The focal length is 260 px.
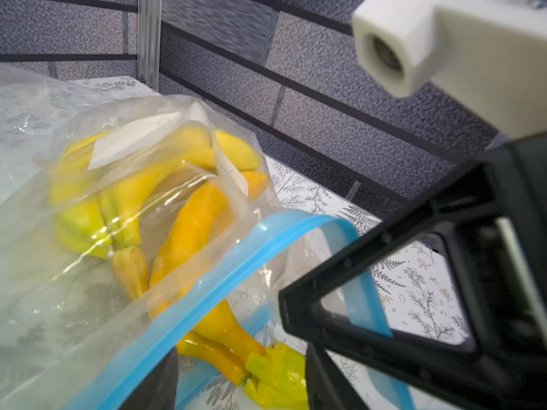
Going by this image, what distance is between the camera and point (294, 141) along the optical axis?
0.501 meters

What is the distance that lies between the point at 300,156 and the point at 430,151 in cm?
19.6

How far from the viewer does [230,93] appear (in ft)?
1.711

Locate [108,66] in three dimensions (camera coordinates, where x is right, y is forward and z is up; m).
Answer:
(-0.342, 0.503, 0.267)

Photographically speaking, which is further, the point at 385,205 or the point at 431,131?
the point at 385,205

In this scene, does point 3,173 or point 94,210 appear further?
point 3,173

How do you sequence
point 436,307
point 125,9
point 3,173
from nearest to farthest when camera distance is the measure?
point 3,173
point 436,307
point 125,9

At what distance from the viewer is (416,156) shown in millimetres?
426

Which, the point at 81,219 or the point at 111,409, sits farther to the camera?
the point at 81,219

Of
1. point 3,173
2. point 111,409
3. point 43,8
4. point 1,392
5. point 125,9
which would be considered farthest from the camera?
point 125,9

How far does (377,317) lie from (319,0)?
439 millimetres

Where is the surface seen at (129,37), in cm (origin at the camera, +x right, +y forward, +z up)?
(-30.2, 51.6, 32.7)

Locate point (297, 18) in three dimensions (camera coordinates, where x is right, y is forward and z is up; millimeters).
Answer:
(34, 421, 271)

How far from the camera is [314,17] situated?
41.1 cm

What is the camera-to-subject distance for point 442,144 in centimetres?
40.8

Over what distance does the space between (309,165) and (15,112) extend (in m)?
0.449

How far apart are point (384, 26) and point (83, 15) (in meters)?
0.557

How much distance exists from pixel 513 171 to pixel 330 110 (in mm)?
405

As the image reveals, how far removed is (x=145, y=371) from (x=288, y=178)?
349 mm

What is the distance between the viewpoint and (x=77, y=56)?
0.443 meters

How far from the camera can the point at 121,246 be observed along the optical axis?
0.534 feet

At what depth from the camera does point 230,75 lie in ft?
1.660

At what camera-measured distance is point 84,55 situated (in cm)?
45.4
